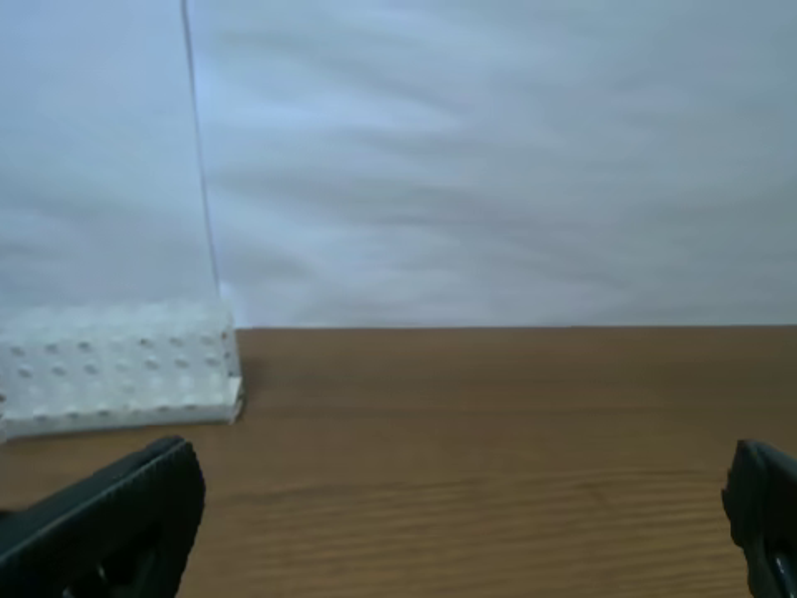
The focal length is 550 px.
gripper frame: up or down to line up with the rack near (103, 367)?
Down.
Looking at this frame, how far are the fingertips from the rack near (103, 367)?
42.7 centimeters.
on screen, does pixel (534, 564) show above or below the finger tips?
Below.
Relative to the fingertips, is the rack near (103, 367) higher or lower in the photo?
Higher.
